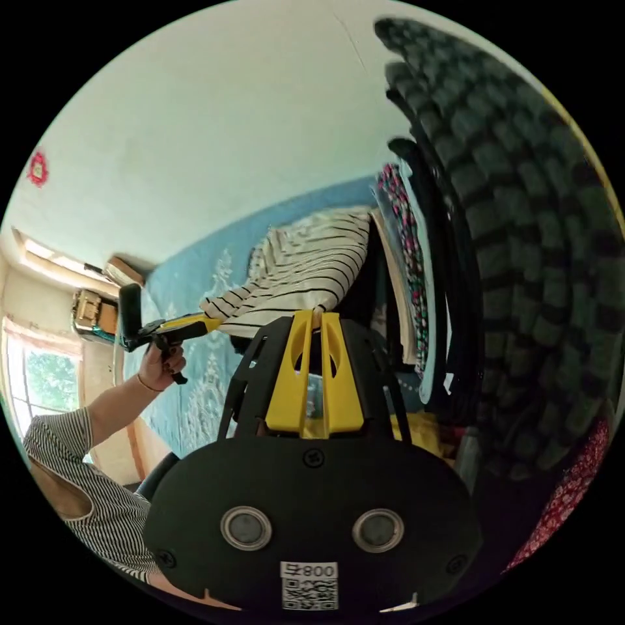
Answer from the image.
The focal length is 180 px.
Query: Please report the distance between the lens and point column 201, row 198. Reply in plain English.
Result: It's 548 millimetres away.
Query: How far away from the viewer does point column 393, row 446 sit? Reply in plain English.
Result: It's about 46 millimetres away.
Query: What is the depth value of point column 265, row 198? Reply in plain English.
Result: It's about 589 millimetres away.
